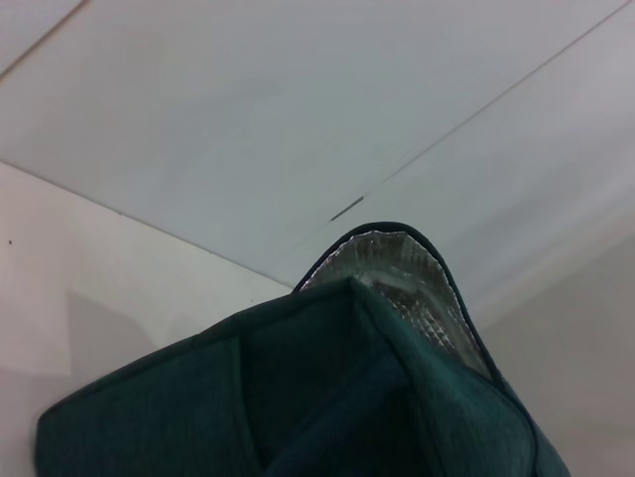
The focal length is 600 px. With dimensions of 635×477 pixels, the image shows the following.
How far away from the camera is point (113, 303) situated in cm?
39.2

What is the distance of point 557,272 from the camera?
4.927 feet

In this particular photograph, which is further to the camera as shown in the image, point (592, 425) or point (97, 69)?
point (592, 425)

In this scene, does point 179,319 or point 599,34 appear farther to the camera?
point 599,34

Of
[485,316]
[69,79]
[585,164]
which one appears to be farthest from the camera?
[485,316]

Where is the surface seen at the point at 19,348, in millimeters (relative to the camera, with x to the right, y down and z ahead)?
(-141, 52, 296)

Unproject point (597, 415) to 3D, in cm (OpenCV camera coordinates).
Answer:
(72.2, 43.9, 153.6)

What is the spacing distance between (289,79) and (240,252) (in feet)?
0.744

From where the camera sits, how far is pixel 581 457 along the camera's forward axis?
1.531 meters

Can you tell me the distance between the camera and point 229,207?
0.537m

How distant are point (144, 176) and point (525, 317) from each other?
4.565 feet

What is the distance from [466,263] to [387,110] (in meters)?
0.562

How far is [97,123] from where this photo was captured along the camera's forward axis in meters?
0.386

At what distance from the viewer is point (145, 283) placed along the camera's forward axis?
1.461 feet

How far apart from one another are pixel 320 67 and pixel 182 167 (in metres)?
0.128

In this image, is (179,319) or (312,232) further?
(312,232)

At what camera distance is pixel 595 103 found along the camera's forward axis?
0.745 m

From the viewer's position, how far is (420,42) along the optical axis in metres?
0.477

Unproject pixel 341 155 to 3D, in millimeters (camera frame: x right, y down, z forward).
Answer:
(28, -79, 556)

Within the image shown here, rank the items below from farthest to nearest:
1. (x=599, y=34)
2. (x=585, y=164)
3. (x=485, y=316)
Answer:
1. (x=485, y=316)
2. (x=585, y=164)
3. (x=599, y=34)

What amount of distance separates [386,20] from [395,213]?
1.022 feet

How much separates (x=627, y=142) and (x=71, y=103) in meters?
0.841

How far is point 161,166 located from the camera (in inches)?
17.63
